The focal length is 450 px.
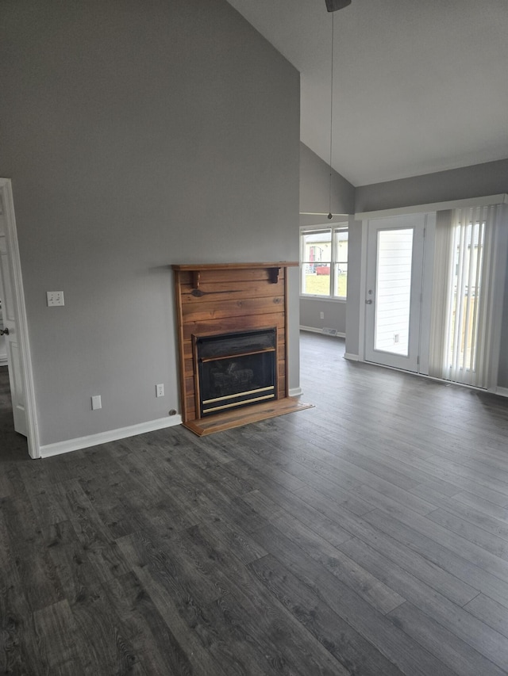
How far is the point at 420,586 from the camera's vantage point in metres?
2.11

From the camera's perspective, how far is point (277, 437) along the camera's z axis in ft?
12.7

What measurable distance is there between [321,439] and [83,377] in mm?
2005

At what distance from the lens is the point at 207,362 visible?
426cm

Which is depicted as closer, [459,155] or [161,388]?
[161,388]

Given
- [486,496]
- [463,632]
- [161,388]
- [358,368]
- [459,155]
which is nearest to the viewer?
[463,632]

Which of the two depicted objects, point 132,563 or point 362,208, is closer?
point 132,563

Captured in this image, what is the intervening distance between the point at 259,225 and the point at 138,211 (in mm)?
1224

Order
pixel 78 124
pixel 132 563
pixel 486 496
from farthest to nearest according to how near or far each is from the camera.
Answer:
pixel 78 124
pixel 486 496
pixel 132 563

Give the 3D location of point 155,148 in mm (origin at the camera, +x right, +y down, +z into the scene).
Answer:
(-814, -1563, 3742)

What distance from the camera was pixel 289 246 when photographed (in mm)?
4668

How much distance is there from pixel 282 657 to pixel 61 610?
987 mm

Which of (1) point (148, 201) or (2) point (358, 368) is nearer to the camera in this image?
(1) point (148, 201)

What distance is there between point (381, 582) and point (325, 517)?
56cm

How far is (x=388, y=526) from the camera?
256cm

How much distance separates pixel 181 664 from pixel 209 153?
3.69m

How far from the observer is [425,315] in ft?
18.2

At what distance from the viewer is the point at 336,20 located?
3.72 meters

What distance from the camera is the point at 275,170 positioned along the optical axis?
444cm

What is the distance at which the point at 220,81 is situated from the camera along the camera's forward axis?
3.99 m

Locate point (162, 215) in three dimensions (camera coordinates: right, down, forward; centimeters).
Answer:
(-78, -104, 386)

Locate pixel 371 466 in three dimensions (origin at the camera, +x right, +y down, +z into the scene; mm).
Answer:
(855, 932, 3293)

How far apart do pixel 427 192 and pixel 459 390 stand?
2.33 metres
